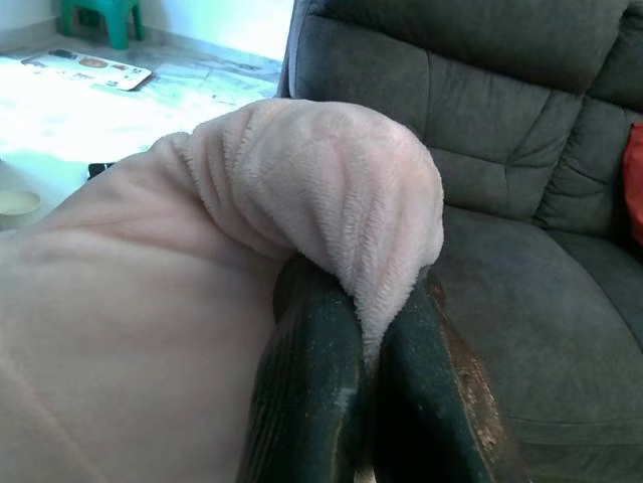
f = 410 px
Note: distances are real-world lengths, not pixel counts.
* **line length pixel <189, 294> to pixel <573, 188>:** 1119 mm.
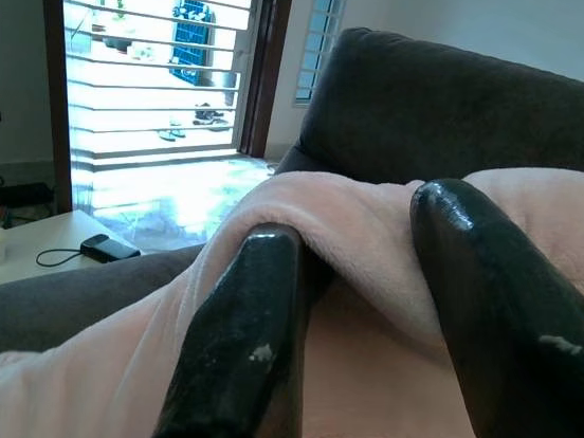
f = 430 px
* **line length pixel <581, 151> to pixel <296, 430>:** 471 mm.
